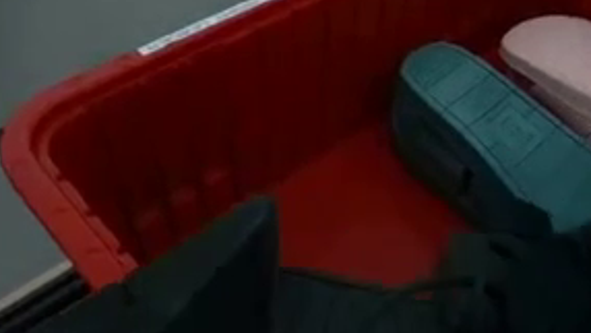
If you measured from the camera, would the spot at pixel (418, 166) or the spot at pixel (556, 253) be closer?
(A) the spot at pixel (418, 166)
(B) the spot at pixel (556, 253)
Answer:
(B) the spot at pixel (556, 253)
Which is farther out, the spot at pixel (176, 284) or the spot at pixel (300, 7)?
(A) the spot at pixel (176, 284)
(B) the spot at pixel (300, 7)
Answer:
(B) the spot at pixel (300, 7)
Which is further off, the spot at pixel (265, 13) or the spot at pixel (501, 214)?
(A) the spot at pixel (501, 214)
(B) the spot at pixel (265, 13)
Answer:
(A) the spot at pixel (501, 214)
What's the camera depth reading for the spot at pixel (50, 73)?
(A) 80.0 inches
(B) 115.5 inches
Answer:
(A) 80.0 inches
Straight-line distance, the spot at pixel (265, 13) to the spot at pixel (300, 7)?
(A) 0.6 inches
(B) 1.2 inches
(C) 2.7 inches
Answer:
(B) 1.2 inches
